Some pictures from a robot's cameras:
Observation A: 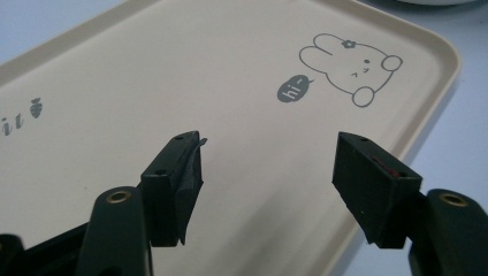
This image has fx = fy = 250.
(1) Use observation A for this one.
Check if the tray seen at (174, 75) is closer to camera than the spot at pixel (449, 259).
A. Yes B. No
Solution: B
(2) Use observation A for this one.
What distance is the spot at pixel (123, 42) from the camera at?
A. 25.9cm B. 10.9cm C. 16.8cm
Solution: A
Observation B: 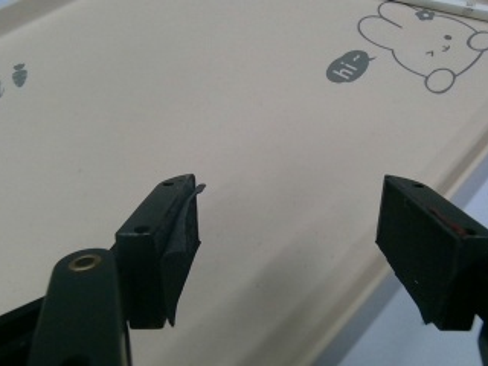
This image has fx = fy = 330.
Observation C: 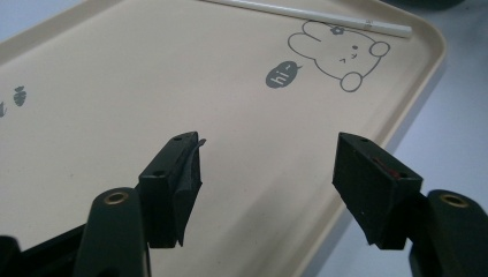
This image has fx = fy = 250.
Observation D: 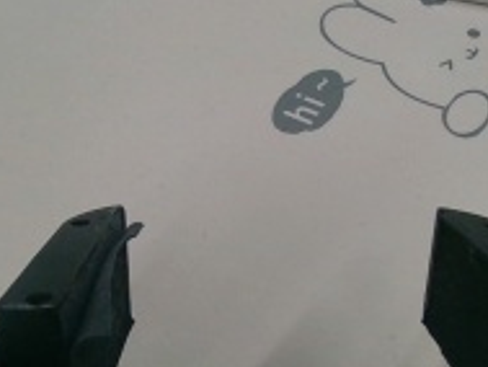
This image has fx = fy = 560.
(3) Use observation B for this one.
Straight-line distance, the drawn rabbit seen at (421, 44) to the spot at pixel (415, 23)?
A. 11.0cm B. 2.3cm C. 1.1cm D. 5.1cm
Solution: B
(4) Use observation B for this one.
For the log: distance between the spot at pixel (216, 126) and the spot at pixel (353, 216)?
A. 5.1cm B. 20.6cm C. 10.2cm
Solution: C
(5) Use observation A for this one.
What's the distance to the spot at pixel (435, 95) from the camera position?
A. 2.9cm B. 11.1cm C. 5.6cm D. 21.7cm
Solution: D
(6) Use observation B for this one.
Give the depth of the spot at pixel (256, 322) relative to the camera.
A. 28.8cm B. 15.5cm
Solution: B
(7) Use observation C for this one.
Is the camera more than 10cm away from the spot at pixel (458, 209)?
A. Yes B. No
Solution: B
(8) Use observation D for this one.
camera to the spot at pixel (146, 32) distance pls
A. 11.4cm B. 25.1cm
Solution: B
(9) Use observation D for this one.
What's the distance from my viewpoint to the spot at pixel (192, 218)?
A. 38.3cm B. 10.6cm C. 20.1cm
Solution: C
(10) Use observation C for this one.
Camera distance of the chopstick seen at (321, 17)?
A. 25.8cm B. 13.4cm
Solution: A
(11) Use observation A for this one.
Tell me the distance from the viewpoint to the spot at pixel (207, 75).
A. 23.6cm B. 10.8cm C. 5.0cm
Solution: A
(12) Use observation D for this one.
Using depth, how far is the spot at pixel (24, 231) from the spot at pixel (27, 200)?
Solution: 1.3cm.
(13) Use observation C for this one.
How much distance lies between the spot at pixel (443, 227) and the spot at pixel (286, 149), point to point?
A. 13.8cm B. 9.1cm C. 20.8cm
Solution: A
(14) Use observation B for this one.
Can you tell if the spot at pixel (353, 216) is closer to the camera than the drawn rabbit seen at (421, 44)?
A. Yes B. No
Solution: A
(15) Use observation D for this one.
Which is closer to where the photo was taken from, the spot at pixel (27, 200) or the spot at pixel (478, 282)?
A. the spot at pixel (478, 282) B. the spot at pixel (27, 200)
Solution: A
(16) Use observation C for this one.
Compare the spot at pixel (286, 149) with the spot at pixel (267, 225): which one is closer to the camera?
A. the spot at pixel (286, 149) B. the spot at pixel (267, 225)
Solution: B
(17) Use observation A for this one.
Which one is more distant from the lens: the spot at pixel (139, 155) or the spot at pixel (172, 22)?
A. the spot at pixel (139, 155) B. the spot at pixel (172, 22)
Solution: B
